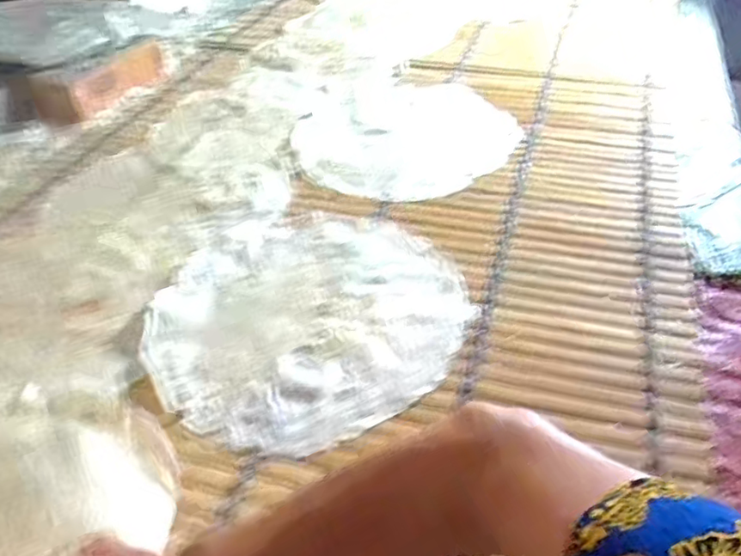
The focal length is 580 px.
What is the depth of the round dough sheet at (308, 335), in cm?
66.7
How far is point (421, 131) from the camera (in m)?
0.96
